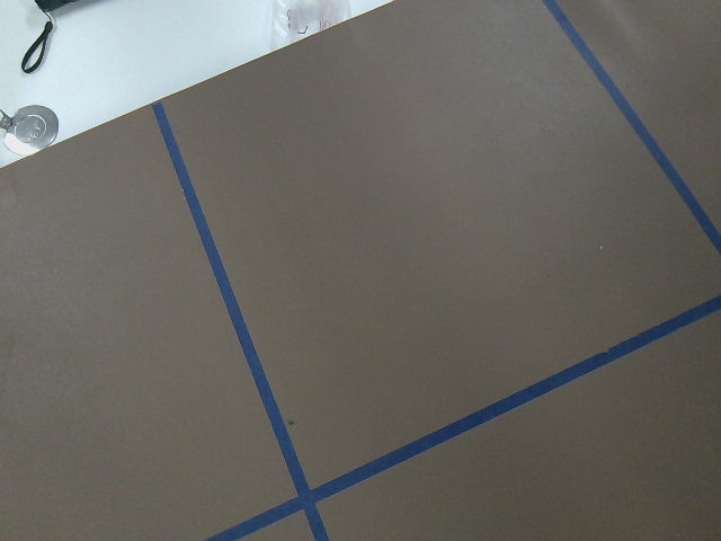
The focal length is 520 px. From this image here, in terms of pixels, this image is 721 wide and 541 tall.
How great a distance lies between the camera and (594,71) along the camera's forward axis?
19.72 inches

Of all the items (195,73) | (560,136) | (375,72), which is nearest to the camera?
(560,136)

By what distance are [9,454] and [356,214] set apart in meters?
0.363

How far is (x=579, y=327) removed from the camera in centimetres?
43.7

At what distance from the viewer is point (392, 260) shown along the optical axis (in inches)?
18.30

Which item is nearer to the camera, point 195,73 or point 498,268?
point 498,268

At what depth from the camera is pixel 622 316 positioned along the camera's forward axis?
437 millimetres

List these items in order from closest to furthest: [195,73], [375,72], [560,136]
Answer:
[560,136] < [375,72] < [195,73]

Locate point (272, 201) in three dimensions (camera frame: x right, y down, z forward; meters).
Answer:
(-0.083, -0.067, 0.489)

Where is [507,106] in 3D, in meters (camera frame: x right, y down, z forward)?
(0.140, -0.158, 0.497)

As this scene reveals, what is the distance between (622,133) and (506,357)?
0.237 meters

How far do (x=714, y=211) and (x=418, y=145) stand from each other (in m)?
0.266

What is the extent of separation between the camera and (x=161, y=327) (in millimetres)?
463

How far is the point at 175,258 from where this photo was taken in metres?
0.480

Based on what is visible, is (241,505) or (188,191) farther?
(188,191)

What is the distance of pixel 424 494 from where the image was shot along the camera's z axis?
0.411 m

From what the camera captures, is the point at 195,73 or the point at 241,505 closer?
the point at 241,505

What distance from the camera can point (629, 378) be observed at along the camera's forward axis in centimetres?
42.4

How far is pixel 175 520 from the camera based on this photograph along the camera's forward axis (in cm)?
41.9

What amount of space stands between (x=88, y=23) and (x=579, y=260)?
0.677m

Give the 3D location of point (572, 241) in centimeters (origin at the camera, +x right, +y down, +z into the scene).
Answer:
(18.6, -2.7, 45.8)

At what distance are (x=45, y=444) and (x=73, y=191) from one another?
0.234m

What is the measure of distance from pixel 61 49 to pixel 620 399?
762mm
